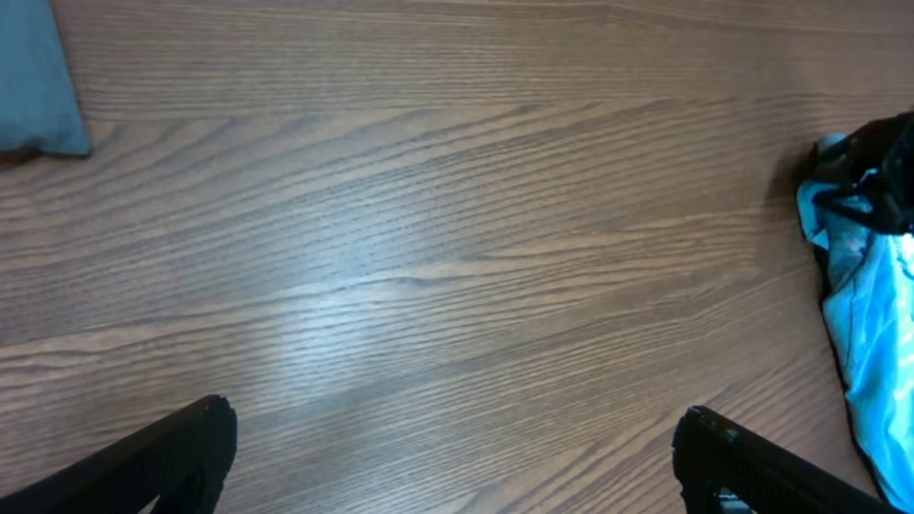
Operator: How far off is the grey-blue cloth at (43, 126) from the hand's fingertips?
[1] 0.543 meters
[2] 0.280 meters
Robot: 2
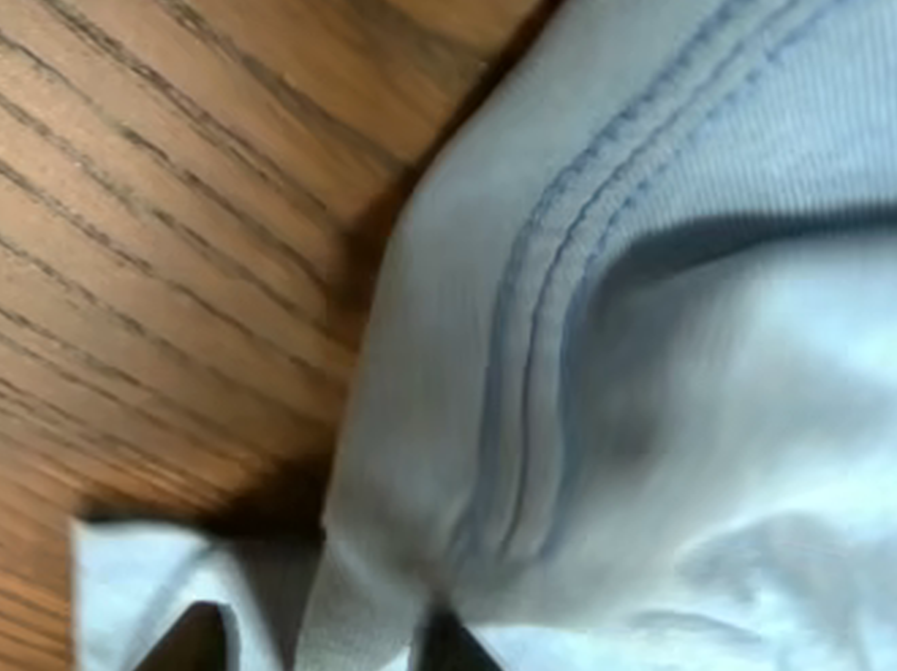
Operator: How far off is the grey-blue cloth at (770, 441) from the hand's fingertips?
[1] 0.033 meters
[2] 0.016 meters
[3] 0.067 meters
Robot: 3
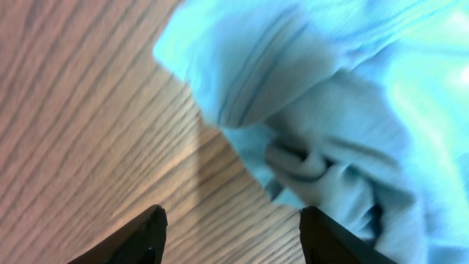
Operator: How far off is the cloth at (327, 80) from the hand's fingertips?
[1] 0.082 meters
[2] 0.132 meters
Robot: 1
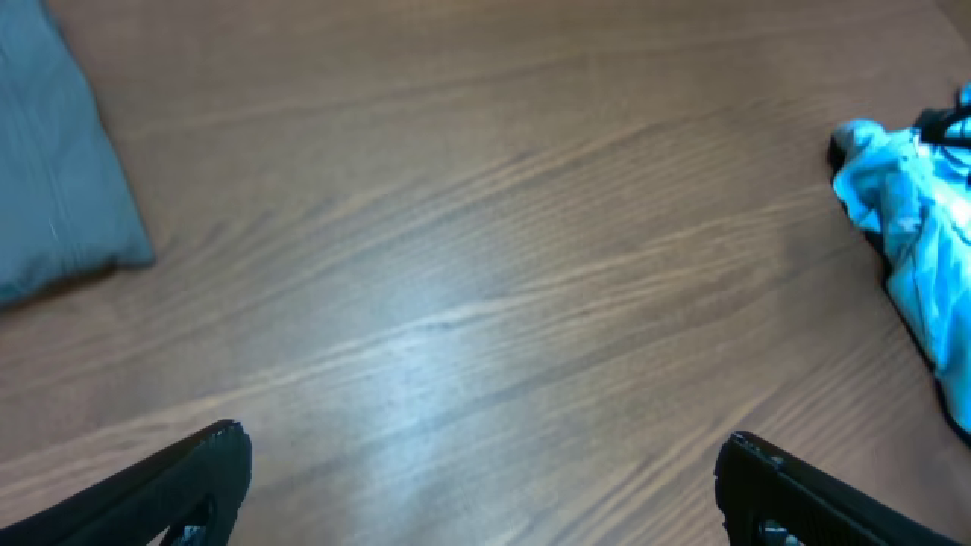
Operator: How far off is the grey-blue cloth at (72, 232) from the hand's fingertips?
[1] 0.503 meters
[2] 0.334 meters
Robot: 2
